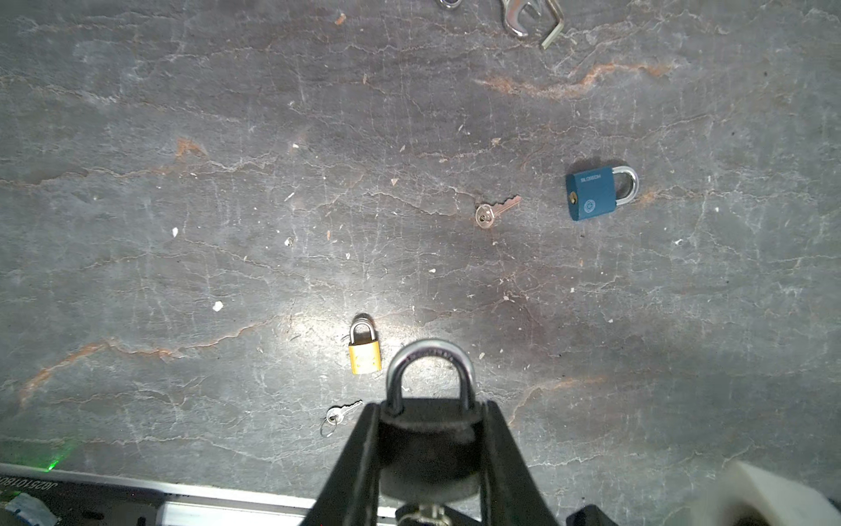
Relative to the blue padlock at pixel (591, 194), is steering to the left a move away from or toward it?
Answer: away from
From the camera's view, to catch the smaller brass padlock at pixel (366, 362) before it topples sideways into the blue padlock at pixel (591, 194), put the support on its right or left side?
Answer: right
